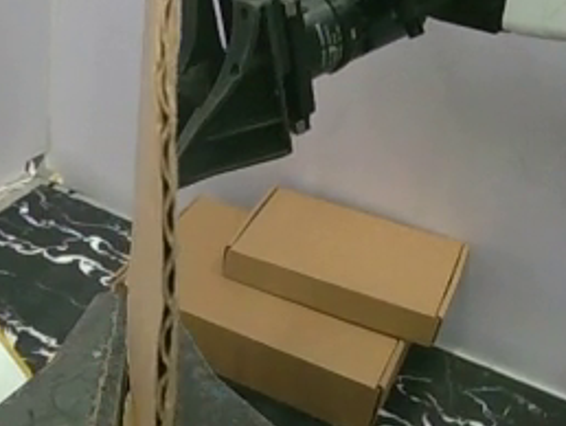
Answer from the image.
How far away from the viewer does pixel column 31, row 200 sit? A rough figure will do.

Somewhere near 99 cm.

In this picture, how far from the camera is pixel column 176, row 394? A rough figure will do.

That's 10 cm.

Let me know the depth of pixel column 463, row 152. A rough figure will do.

It's about 84 cm away.

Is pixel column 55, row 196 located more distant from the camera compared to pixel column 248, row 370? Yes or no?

Yes

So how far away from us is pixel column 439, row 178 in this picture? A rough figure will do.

It's 86 cm away.

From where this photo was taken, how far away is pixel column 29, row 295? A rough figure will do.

85 cm.

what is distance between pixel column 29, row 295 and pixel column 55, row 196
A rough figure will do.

About 19 cm, straight-line.

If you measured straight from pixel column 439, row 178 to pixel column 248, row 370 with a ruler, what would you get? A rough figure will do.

Around 26 cm, point to point.

